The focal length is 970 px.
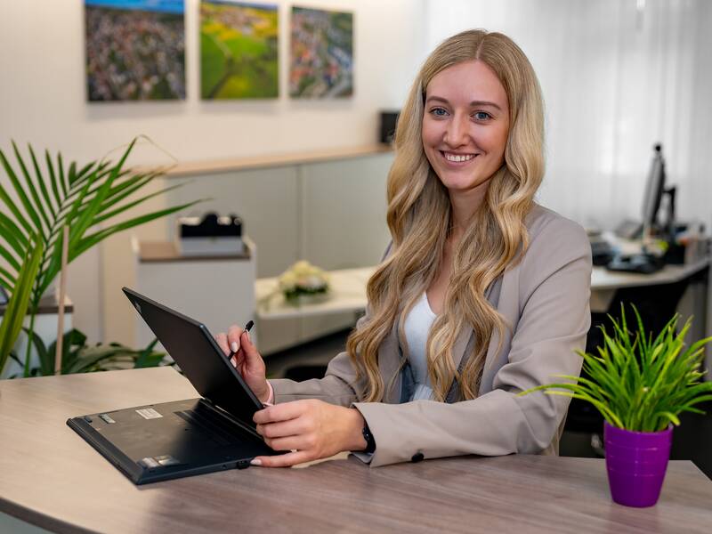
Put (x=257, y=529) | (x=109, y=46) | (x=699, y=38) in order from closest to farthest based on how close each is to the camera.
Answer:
(x=257, y=529), (x=109, y=46), (x=699, y=38)

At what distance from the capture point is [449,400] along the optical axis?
7.22 ft

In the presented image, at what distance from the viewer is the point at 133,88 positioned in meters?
5.81

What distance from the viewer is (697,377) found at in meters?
1.62

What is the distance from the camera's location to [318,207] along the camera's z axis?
6.68 meters

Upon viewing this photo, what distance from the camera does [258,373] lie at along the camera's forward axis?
6.88 ft

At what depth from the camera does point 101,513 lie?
1.52m

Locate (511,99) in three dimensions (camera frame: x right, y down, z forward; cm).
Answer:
(34, -37, 214)

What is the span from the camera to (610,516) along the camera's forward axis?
1564 mm

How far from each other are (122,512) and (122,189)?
155 centimetres

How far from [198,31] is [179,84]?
378mm

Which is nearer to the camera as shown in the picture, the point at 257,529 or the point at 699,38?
the point at 257,529

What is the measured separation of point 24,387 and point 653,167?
437 cm

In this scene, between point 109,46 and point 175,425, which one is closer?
point 175,425

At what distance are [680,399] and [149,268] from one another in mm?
3403

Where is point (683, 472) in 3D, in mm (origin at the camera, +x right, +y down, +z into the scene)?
(601, 377, 1780)

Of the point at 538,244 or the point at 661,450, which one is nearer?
the point at 661,450

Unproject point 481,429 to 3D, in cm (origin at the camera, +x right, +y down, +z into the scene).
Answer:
(24, 31, 182)

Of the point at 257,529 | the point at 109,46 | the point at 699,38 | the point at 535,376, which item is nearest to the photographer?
the point at 257,529

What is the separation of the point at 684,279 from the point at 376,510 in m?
4.32

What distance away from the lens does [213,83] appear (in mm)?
6320

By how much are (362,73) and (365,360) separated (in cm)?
558

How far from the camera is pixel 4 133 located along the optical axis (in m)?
5.13
